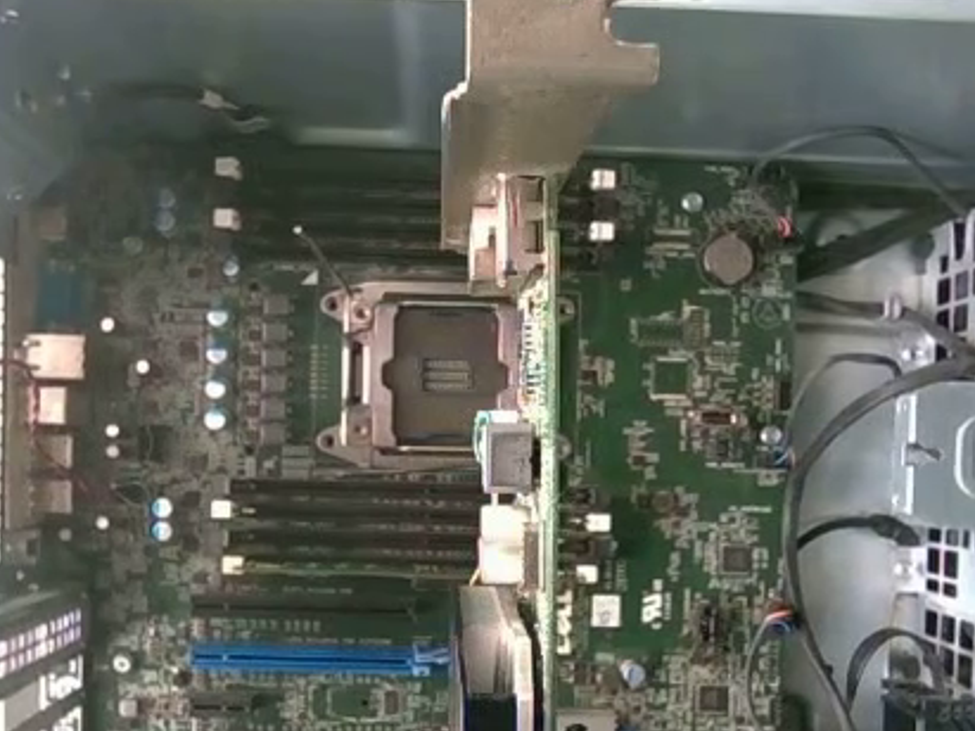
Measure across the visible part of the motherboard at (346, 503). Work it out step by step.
Physical size ~ 29.3 cm
Edges: (56, 512), (779, 491)
Size in the image = sqrt((779 - 56)**2 + (512 - 491)**2) = 723 px
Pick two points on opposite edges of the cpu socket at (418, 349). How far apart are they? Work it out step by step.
Physical size ~ 7.4 cm
Edges: (417, 467), (420, 284)
Size in the image = sqrt((420 - 417)**2 + (467 - 284)**2) = 183 px
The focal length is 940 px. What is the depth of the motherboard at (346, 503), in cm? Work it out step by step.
Depth = focal length * physical size / size in the image = 940 * 29.3 / 723 = 38.1 cm
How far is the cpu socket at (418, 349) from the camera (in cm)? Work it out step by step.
Depth = focal length * physical size / size in the image = 940 * 7.4 / 183 = 38.0 cm
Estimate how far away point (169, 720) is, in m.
0.383
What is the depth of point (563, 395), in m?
0.383
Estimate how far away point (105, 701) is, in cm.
38.3
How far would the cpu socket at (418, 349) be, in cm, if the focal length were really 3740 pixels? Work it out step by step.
Depth = focal length * physical size / size in the image = 3740 * 7.4 / 183 = 151.2 cm
